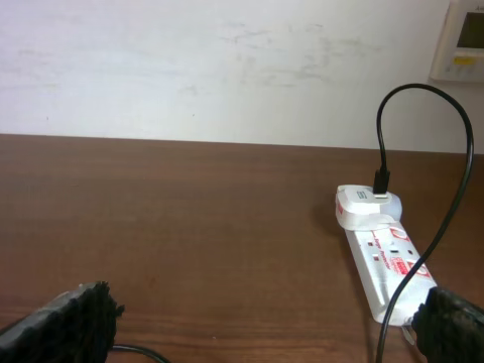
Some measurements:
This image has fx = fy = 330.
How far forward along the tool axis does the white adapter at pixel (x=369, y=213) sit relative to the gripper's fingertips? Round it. Roughly 24 cm.
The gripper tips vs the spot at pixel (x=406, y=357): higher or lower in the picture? Higher.
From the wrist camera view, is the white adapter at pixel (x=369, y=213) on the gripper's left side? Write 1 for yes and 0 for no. 0
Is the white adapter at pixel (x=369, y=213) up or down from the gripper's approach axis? Down.
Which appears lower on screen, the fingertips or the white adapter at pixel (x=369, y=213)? The fingertips.
